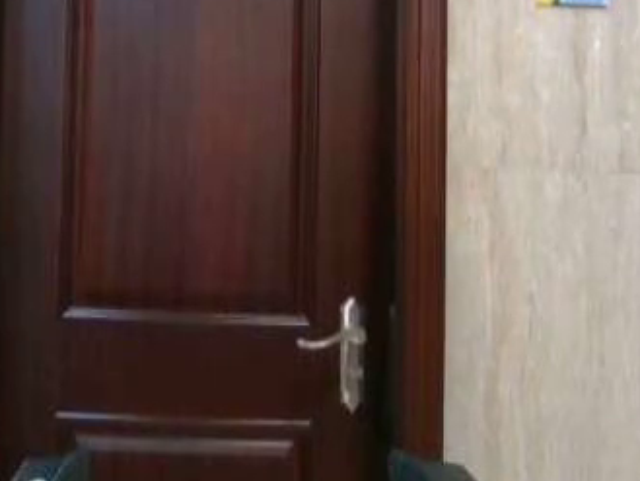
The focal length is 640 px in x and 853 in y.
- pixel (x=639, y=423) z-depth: 112 centimetres.
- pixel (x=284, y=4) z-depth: 113 centimetres.
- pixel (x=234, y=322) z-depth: 110 centimetres.
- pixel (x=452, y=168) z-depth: 106 centimetres.
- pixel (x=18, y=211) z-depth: 103 centimetres.
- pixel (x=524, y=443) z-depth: 107 centimetres.
